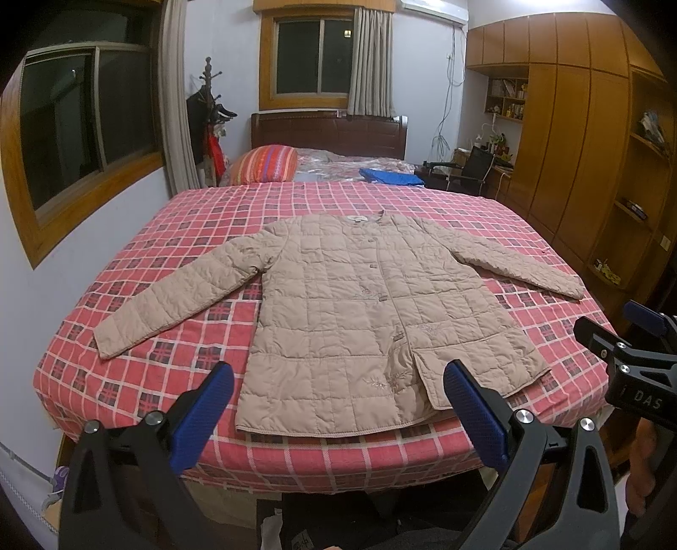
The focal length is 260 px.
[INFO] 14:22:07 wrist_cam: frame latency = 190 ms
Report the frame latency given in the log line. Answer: 190 ms
What's the depth of the blue folded cloth located at column 391, row 175 in this frame? Answer: 1.96 meters
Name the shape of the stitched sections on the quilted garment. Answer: Roughly rectangular
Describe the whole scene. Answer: A bedroom with white walls has a beige garment spread out flat on a red checked cover, with dark gripper jaws with blue pads in the foreground. Behind it are a dark wooden headboard, a striped pillow and a coat stand. Dark windows with wooden frames are at the left and back, and tall wooden cabinets line the right side.
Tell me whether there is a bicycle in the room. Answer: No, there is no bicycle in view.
distance from the chair located at column 465, row 169 to the coat stand located at column 210, row 123? Answer: 2.66 meters
